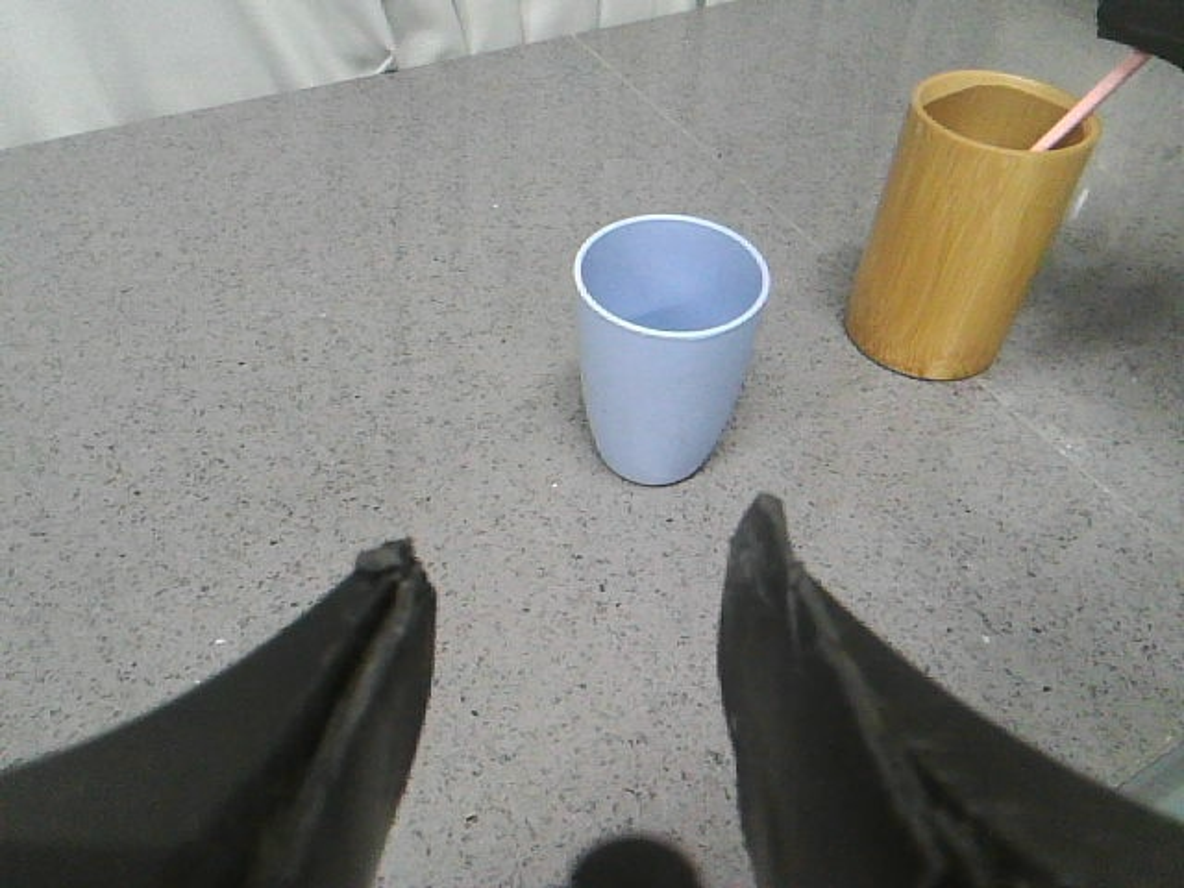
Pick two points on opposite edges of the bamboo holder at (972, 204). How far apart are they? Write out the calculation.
Physical size ≈ 7.8 cm
Opposite edges: (884, 188), (1039, 258)
Size in the image = sqrt((1039 - 884)^2 + (258 - 188)^2) = 170 px
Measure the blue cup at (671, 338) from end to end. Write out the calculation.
Physical size ≈ 11.8 cm
Opposite edges: (671, 215), (671, 481)
Size in the image = 481 - 215 = 266 px
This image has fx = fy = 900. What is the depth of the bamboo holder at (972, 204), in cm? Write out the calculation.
Depth = focal length * physical size / size in the image = 900 * 7.8 / 170 = 41.3 cm
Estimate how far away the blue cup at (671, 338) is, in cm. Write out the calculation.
Depth = focal length * physical size / size in the image = 900 * 11.8 / 266 = 39.9 cm
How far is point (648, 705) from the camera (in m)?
0.35
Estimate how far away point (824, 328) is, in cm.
50.4
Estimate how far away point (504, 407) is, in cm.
45.4
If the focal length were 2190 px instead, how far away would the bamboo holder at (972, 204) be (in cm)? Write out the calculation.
Depth = focal length * physical size / size in the image = 2190 * 7.8 / 170 = 100.5 cm
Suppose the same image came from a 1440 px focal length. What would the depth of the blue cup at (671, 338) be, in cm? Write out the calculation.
Depth = focal length * physical size / size in the image = 1440 * 11.8 / 266 = 63.9 cm
